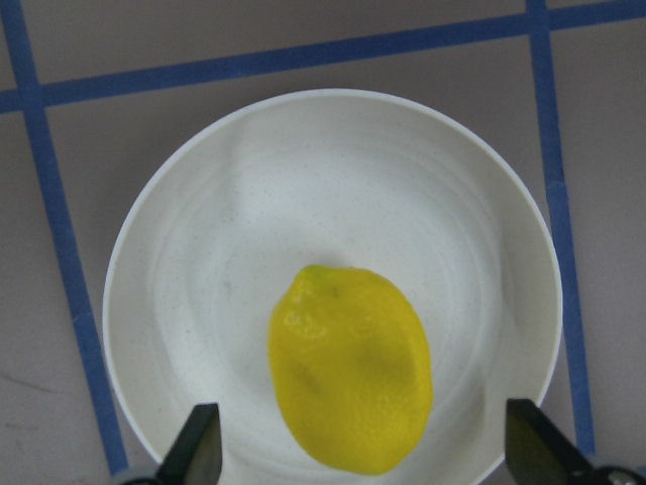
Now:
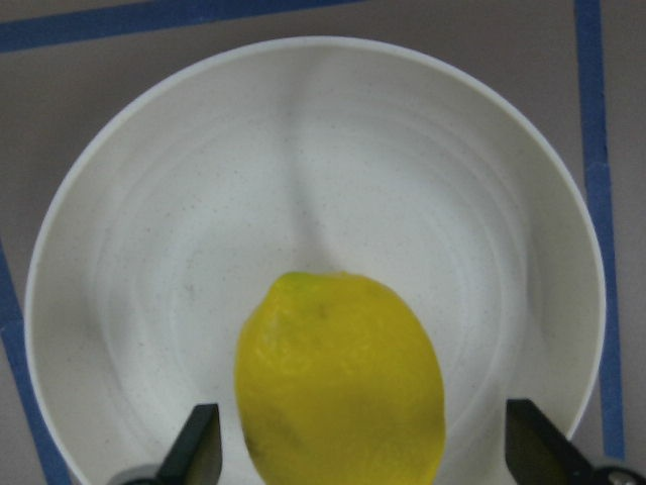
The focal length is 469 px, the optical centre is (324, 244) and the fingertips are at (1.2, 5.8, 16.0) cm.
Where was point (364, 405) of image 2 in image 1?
[368, 360]
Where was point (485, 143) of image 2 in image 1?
[462, 168]
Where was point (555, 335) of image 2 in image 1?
[525, 323]
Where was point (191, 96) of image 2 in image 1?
[233, 134]
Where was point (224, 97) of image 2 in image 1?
[258, 134]
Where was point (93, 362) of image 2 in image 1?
[150, 344]
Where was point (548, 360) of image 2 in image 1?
[520, 343]
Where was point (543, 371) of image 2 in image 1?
[516, 352]
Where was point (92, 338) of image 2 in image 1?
[150, 325]
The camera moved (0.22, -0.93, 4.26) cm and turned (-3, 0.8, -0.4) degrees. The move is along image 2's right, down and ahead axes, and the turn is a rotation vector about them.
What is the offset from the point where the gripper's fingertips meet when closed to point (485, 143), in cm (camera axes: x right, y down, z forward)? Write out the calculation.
In image 1: (462, 168)
Lens distortion: small
Corrected for the turn = (462, 168) rotated by (3, -0.8, 0.4) degrees = (457, 144)
Parallax in x = 457 - 485 = -28 px
Pixels from centre = 457 - 324 = 133 px
Depth = (focal length * move right - pixels from centre * move ahead) / parallax = (469 * 0.22 - 133 * 4.26) / (-28) = (103.18 - 566.58) / (-28) = -463.4 / (-28) = 16.6 cm
Right of the camera = (x - centre x) * depth / focal length = (485 - 324) * 16.6 / 469 = 5.7 cm
Down from the camera = (y - centre y) * depth / focal length = (143 - 244) * 16.6 / 469 = -3.6 cm
From the fingertips = (right, down, depth) - fingertips = (5.7, -3.6, 16.6) - (1.2, 5.8, 16.0) = (4.5, -9.4, 0.6) cm
Between the fingers? no
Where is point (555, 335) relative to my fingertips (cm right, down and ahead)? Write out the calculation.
In image 1: (525, 323)
Lens distortion: small
Corrected for the turn = (525, 323) rotated by (3, -0.8, 0.4) degrees = (515, 299)
Parallax in x = 515 - 555 = -40 px
Pixels from centre = 515 - 324 = 191 px
Depth = (focal length * move right - pixels from centre * move ahead) / parallax = (469 * 0.22 - 191 * 4.26) / (-40) = (103.18 - 813.66) / (-40) = -710.48 / (-40) = 17.8 cm
Right of the camera = (x - centre x) * depth / focal length = (555 - 324) * 17.8 / 469 = 8.8 cm
Down from the camera = (y - centre y) * depth / focal length = (335 - 244) * 17.8 / 469 = 3.5 cm
From the fingertips = (right, down, depth) - fingertips = (8.8, 3.5, 17.8) - (1.2, 5.8, 16.0) = (7.6, -2.3, 1.8) cm
Between the fingers? no
